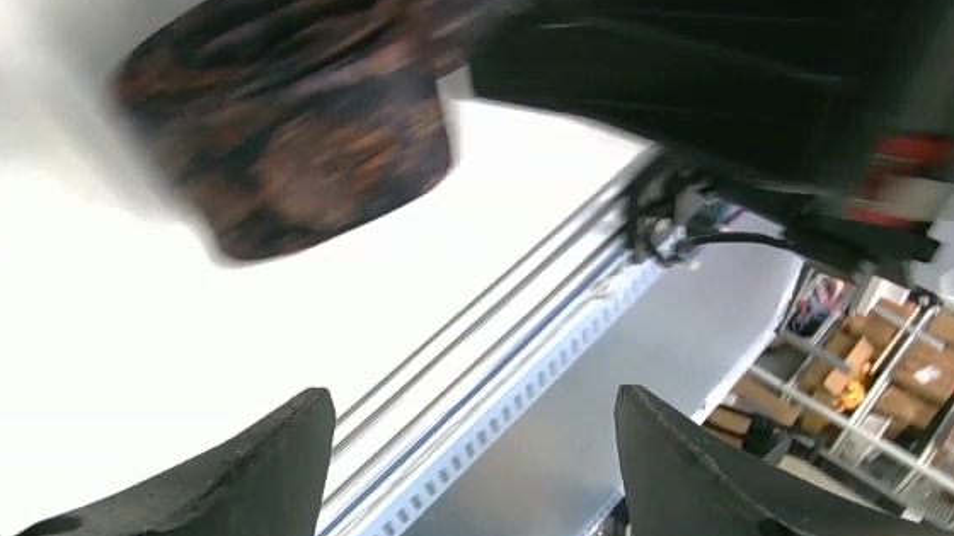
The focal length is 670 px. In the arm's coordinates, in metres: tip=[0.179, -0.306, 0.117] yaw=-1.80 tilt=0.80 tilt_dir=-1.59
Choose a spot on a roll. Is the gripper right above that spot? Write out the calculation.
Roll: pixel (287, 113)
Where the gripper would land: (289, 255)
Offset right in the image ≈ 0.003 m
Offset up in the image ≈ 0.044 m
Image right, in the arm's axes = (cos(yaw), sin(yaw)) = (cos(-1.80), sin(-1.80)) = (-0.227, -0.974)
Image up, in the arm's axes = (-sin(yaw), cos(yaw)) = (0.974, -0.227)
Move = offset right × image right + offset up × image up = 0.003 × (-0.227, -0.974) + 0.044 × (0.974, -0.227) = (0.042, -0.013) m
New position = tip + move = (0.179, -0.306) + (0.042, -0.013) = (0.221, -0.319) m
Length of the move = √(0.042² + (-0.013)²) = 0.044 m
Lined up (within 0.02 m)? 0.044 ≥ 0.02, so no
